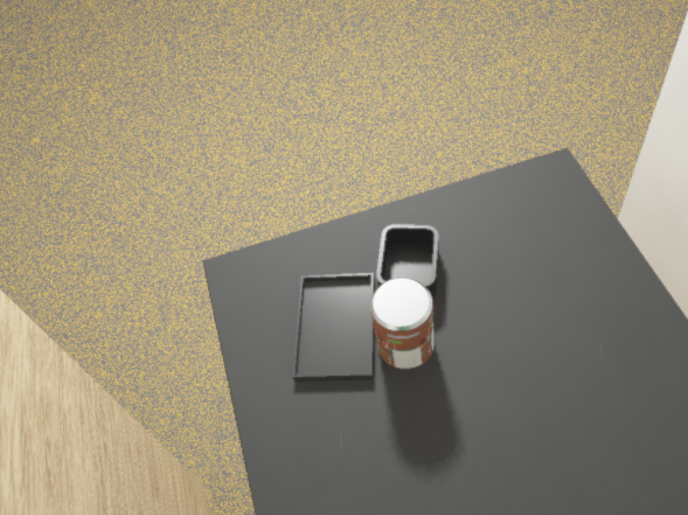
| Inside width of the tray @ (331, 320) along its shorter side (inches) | 4 |
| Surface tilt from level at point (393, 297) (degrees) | 0 |
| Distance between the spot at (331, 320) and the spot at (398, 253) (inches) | 6 |
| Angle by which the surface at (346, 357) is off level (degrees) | 0 |
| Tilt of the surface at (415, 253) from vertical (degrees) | 90 |
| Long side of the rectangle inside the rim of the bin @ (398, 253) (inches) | 4 |
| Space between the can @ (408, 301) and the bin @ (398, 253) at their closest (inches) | 1 |
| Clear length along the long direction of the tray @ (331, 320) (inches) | 6 |
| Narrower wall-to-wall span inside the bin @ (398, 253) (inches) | 3 |
